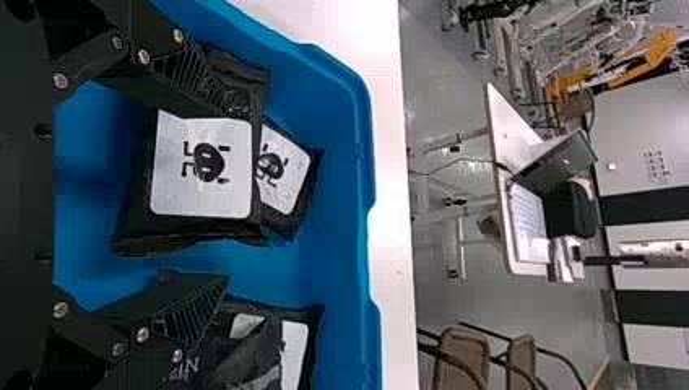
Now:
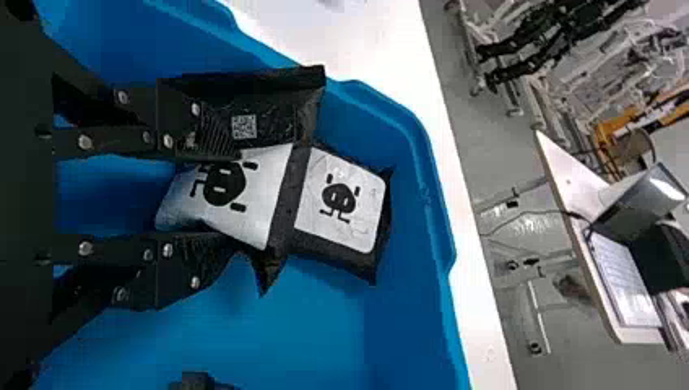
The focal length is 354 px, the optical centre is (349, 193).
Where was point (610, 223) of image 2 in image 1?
[530, 176]
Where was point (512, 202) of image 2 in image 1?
[455, 147]
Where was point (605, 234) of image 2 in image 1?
[524, 185]
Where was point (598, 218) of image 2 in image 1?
[521, 171]
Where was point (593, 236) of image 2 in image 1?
[514, 186]
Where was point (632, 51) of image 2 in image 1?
[602, 9]
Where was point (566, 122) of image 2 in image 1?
[527, 71]
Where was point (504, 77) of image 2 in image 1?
[478, 15]
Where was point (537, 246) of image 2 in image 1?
[470, 188]
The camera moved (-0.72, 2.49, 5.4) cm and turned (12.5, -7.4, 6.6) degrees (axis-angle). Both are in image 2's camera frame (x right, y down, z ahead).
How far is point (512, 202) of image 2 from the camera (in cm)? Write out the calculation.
Match in image 1: (455, 147)
Lens distortion: small
Without the rotation = (455, 147) rotated by (-12.5, 7.4, -6.6) degrees = (504, 209)
Shift in x = 504 - 512 = -8 px, too small to triangulate
Depth ≈ 117.1 cm
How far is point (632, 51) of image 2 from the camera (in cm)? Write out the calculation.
Match in image 1: (602, 9)
Lens distortion: small
Without the rotation = (602, 9) rotated by (-12.5, 7.4, -6.6) degrees = (629, 56)
Shift in y = 56 - 51 = 5 px, too small to triangulate
Depth ≈ 338.7 cm
